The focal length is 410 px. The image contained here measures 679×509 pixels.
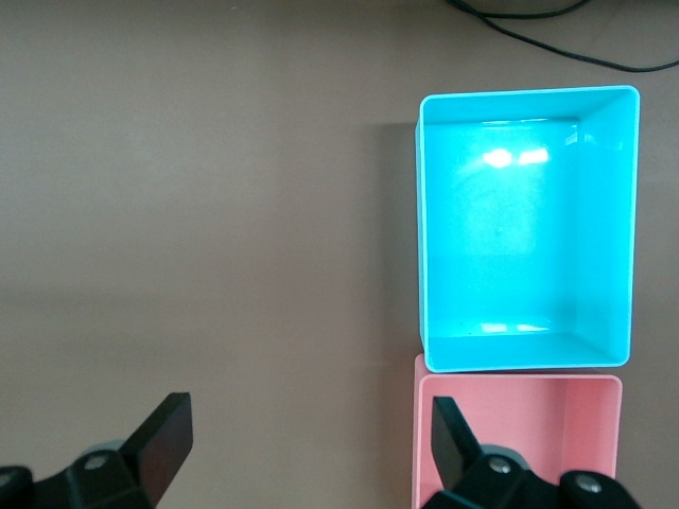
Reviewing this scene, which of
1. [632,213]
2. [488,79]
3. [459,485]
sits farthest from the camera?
[488,79]

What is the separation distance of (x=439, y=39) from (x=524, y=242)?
0.971 ft

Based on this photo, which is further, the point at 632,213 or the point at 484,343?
the point at 484,343

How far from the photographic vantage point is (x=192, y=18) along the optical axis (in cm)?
54.6

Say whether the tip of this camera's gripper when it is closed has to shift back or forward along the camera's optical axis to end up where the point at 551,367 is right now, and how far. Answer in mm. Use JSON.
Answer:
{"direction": "forward", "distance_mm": 324}

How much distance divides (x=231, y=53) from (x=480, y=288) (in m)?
0.469

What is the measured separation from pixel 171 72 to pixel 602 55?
1.889ft

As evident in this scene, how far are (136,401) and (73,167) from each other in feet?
1.152

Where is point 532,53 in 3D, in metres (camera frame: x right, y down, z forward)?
(0.251, -0.269, 0.538)

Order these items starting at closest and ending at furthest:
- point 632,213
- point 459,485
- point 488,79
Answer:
point 459,485 < point 632,213 < point 488,79

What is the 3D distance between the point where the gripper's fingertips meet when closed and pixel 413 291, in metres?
0.428

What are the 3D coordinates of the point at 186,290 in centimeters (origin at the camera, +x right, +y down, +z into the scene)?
(-22.3, 4.8, 58.7)

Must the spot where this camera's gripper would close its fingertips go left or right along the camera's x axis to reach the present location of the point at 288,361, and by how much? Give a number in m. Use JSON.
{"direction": "left", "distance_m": 0.067}

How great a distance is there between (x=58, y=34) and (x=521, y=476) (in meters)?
0.719

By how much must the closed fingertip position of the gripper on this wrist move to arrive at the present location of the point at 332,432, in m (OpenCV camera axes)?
(-0.003, 0.200, 0.440)

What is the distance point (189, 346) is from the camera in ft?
1.954

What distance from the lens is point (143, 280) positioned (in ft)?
1.926

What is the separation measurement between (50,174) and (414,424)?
0.631 m

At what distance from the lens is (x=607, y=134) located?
1.627ft

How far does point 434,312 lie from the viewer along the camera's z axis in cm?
58.1

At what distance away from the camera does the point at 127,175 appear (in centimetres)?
57.2

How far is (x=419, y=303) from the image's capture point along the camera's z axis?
1.901ft

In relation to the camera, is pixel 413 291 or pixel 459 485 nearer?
pixel 459 485

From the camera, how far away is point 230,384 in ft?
1.969

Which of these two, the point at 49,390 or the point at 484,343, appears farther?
the point at 49,390

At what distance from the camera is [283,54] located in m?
0.548

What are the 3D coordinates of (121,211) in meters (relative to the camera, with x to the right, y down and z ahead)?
(-0.312, -0.063, 0.578)
